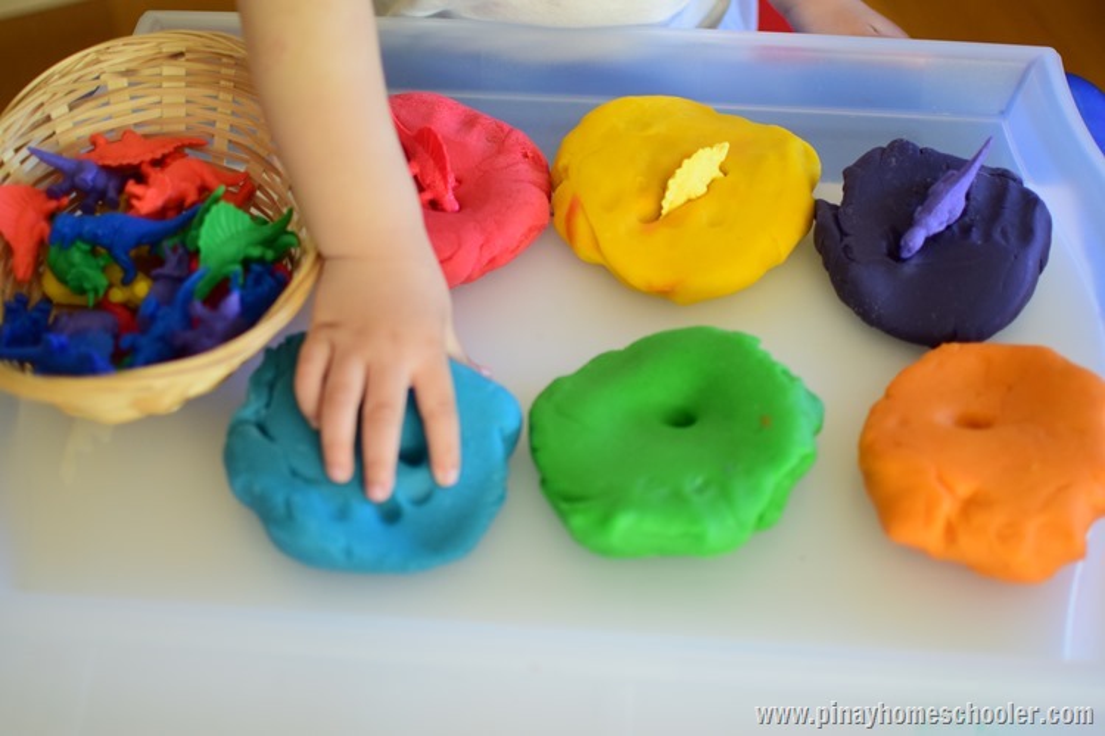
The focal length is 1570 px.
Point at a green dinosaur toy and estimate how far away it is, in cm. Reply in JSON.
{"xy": [237, 243], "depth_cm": 57.9}
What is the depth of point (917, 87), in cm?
70.0
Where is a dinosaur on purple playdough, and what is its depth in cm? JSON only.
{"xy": [942, 203], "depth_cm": 60.1}
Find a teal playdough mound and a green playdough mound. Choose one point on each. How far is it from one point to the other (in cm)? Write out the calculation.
Teal playdough mound: pixel (345, 508), depth ≈ 53.7 cm
Green playdough mound: pixel (674, 445), depth ≈ 55.0 cm
Difference across the image ≈ 11.5 cm
Depth difference = 55.0 − 53.7 = 1.3 cm
Straight-line distance = √(difference across the image² + depth difference²) = √(11.5² + 1.3²) = 11.6 cm
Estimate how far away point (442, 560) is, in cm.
53.7
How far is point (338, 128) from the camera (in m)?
0.554
